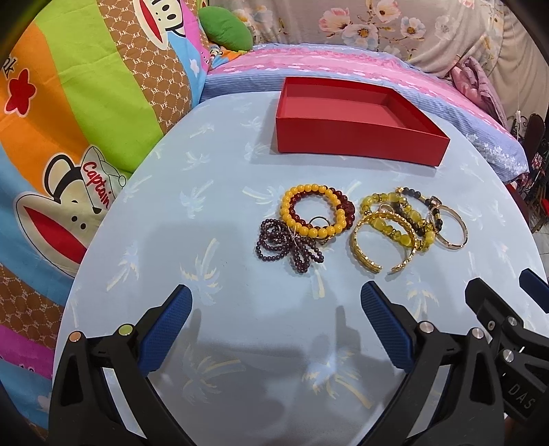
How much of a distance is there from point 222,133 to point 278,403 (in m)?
0.338

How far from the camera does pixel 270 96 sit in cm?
41.1

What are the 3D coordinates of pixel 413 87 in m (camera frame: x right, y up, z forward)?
(0.437, 0.427, 0.452)

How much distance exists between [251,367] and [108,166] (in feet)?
1.126

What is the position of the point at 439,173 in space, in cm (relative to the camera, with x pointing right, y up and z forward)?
(23.6, 7.2, 22.9)

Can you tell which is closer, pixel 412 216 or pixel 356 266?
pixel 356 266

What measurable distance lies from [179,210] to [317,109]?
304mm

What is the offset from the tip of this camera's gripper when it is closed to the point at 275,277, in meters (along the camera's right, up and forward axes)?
(0.001, -0.007, 0.027)

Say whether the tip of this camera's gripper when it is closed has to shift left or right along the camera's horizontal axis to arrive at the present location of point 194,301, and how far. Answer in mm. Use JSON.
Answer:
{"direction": "left", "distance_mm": 61}

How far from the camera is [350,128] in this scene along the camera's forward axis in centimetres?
21.9

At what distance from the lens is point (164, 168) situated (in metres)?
0.257

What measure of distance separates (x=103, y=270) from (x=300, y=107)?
396mm

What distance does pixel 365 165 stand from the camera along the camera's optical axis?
23.7 cm

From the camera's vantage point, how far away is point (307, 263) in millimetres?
158

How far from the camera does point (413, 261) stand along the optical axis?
0.155 m

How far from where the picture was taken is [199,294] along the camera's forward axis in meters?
0.150

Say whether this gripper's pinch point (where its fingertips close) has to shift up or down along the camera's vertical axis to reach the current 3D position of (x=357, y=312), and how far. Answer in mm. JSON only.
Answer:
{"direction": "down", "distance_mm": 30}

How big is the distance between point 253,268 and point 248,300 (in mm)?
27

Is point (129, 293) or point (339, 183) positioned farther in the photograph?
point (339, 183)

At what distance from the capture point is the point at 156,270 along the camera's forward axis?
0.534ft

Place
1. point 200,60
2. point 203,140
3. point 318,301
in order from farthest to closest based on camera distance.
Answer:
point 200,60 > point 203,140 > point 318,301

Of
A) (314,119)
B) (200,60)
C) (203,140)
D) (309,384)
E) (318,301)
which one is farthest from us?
(200,60)

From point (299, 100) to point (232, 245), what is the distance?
1.144 feet

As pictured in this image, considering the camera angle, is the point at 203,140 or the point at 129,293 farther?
the point at 203,140

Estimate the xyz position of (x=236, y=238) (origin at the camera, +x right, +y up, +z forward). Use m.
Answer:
(-0.033, -0.014, 0.181)

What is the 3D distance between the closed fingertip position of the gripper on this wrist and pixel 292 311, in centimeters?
3.2

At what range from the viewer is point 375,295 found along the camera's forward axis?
94 millimetres
